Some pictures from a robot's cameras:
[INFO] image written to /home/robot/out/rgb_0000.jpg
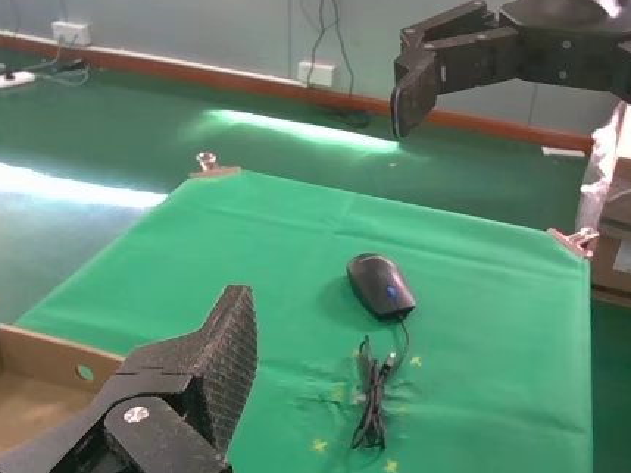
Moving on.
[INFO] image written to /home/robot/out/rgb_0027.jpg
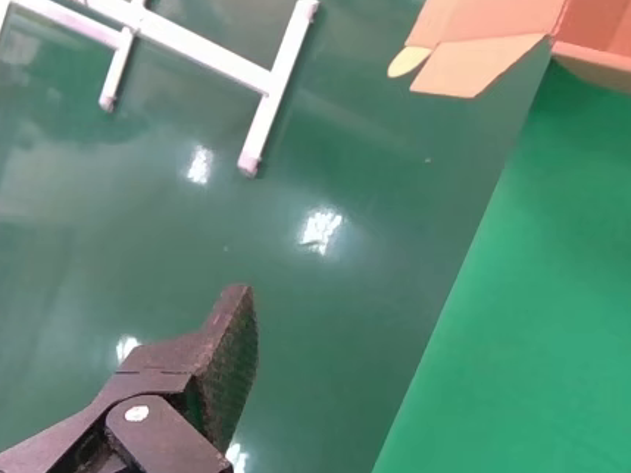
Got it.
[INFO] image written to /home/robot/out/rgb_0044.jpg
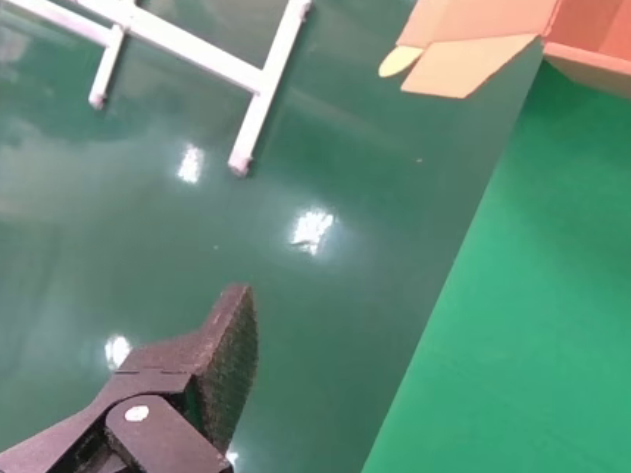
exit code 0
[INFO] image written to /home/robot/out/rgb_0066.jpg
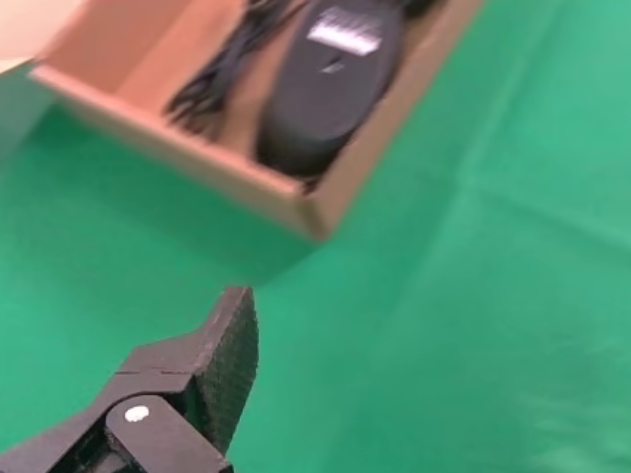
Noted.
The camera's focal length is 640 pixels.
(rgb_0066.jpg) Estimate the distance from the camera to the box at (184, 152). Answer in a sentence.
It's about 1.1 feet away.
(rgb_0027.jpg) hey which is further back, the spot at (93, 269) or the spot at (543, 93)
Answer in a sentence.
The spot at (93, 269) is further.
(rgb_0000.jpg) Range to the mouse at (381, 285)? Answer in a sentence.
I'd say 2.4 feet.
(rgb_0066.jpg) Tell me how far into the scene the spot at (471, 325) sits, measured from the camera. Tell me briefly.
Depth: 1.0 feet.
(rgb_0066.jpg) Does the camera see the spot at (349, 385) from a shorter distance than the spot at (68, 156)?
yep
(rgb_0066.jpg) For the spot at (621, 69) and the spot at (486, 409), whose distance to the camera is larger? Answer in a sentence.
The farther one is the spot at (621, 69).
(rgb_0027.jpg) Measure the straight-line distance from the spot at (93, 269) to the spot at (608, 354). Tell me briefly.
approx 5.4 feet
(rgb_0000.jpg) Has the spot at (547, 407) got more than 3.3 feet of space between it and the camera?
nope
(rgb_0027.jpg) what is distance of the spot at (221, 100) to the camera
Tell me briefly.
5.4 feet from the camera.
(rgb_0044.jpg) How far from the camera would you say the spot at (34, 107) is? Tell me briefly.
Roughly 6.9 feet from the viewpoint.
